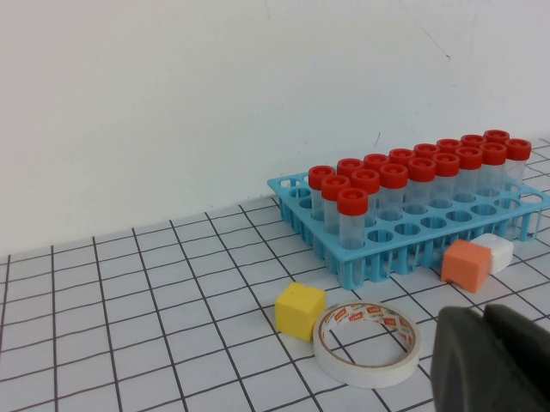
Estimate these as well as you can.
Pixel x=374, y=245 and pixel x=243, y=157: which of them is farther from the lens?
pixel x=243, y=157
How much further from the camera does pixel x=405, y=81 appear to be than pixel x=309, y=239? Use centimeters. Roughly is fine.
14
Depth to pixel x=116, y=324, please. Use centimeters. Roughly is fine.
50
